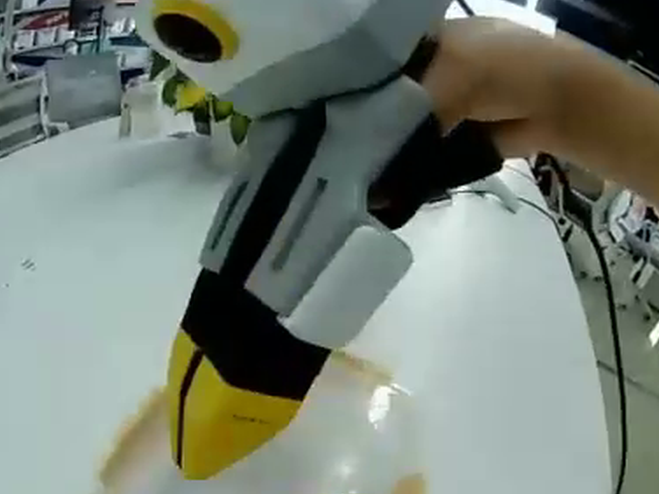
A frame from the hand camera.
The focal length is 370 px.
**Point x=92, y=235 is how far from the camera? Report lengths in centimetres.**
37 cm.

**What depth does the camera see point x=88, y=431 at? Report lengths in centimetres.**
18 cm.

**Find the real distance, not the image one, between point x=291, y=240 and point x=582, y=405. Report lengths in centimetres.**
35 cm.

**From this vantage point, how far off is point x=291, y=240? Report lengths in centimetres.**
8 cm.

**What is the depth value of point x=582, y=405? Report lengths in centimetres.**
27 cm.

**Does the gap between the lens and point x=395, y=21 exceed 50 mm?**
Yes.

